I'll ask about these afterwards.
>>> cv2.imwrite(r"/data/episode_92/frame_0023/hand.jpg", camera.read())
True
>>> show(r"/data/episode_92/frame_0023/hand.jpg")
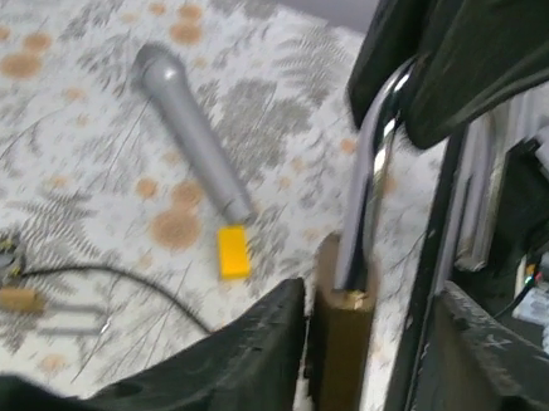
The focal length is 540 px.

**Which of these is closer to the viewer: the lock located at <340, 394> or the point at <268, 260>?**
the lock located at <340, 394>

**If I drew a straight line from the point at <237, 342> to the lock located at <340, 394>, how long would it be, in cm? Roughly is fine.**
4 cm

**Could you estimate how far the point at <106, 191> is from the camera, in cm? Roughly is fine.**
56 cm

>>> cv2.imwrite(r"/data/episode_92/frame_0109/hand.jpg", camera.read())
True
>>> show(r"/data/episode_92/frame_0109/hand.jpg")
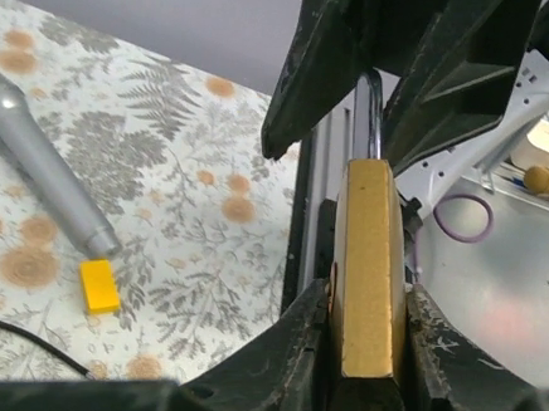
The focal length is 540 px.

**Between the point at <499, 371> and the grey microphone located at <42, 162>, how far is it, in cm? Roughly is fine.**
56 cm

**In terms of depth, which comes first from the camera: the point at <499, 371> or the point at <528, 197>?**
the point at <499, 371>

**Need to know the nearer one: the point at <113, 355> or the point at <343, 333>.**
the point at <343, 333>

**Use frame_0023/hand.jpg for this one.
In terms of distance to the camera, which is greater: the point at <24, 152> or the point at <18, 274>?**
the point at <24, 152>

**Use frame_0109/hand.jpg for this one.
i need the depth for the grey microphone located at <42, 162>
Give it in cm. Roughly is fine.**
57 cm

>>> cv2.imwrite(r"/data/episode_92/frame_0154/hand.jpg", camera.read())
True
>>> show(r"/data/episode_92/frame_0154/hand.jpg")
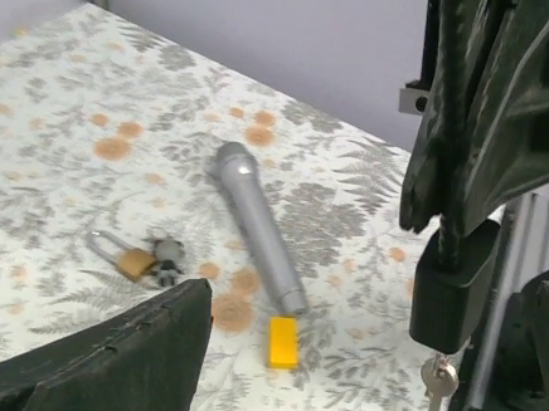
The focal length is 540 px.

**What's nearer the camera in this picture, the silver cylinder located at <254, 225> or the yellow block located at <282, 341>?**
the yellow block

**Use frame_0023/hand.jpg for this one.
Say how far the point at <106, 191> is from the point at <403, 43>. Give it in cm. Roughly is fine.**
48 cm

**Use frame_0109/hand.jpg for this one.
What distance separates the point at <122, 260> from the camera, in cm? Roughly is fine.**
56 cm

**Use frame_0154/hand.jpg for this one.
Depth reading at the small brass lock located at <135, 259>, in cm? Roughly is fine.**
57 cm

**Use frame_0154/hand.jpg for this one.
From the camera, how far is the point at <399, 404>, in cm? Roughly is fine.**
51 cm

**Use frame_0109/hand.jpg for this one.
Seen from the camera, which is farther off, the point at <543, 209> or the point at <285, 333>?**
the point at <543, 209>

